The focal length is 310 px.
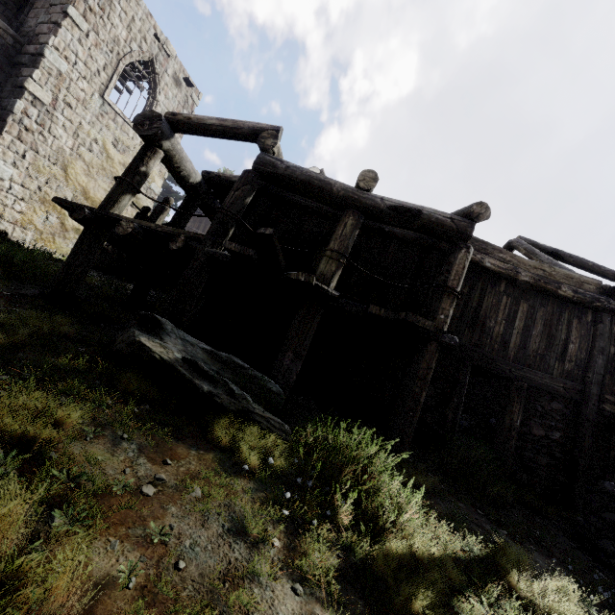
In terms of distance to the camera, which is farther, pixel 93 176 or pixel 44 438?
pixel 93 176

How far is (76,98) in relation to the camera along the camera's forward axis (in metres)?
11.0

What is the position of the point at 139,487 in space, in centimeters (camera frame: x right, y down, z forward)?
(-132, 142, 243)

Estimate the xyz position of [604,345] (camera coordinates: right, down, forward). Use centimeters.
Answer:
(758, 97, 784)

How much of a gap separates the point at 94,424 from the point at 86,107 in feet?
44.3

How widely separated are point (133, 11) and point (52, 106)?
5.46 metres

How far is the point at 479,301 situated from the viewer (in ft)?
26.7

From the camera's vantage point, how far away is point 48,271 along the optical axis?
7.64 meters

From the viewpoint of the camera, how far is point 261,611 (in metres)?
1.92

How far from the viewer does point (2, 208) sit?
9828mm

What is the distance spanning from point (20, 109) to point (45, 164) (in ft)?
5.34

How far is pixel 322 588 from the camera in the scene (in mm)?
2191

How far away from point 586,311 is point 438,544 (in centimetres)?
798

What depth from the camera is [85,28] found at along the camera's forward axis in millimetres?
10719

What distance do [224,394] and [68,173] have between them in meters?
12.2

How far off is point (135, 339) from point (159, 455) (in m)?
1.79

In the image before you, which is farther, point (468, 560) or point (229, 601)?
point (468, 560)

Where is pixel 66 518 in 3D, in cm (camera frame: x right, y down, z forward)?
(-148, 130, 189)

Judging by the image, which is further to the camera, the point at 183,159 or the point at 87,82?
the point at 87,82

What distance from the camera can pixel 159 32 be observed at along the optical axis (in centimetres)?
1334

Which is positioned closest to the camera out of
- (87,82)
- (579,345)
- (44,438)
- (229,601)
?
(229,601)

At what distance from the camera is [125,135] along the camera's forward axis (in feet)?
42.8

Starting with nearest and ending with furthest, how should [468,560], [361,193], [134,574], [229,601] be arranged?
1. [134,574]
2. [229,601]
3. [468,560]
4. [361,193]
